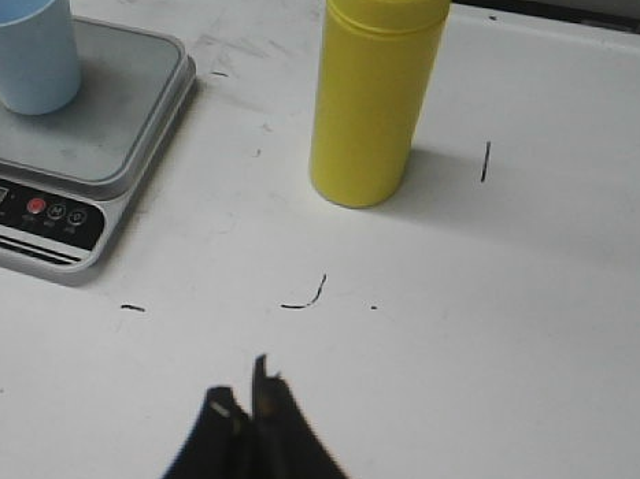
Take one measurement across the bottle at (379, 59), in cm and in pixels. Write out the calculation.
Actual span ≈ 6.1 cm
Endpoints: (323, 40), (429, 77)
Apparent span = √((429 - 323)² + (77 - 40)²) = 112 px
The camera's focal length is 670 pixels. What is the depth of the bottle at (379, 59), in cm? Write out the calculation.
Distance = focal length × actual span / apparent span = 670 × 6.1 / 112 = 36.5 cm
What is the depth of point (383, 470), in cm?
35.9
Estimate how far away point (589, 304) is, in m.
0.41
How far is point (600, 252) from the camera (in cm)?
43.2
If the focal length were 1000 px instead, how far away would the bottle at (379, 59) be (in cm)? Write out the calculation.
Distance = focal length × actual span / apparent span = 1000 × 6.1 / 112 = 54.5 cm
